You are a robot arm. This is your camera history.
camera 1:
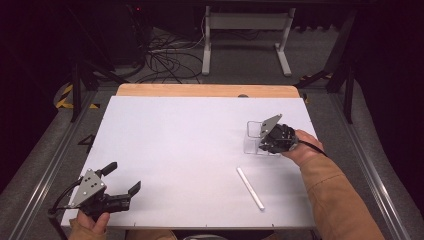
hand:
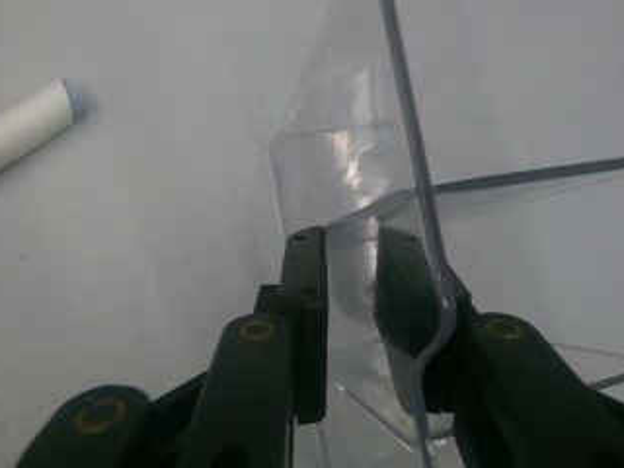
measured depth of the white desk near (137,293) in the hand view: 13.9cm
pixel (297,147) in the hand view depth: 15.6cm
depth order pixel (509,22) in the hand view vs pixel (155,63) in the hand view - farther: pixel (509,22) in the hand view
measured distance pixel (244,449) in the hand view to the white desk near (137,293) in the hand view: 10.5cm
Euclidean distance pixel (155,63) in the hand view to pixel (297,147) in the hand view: 5.8cm
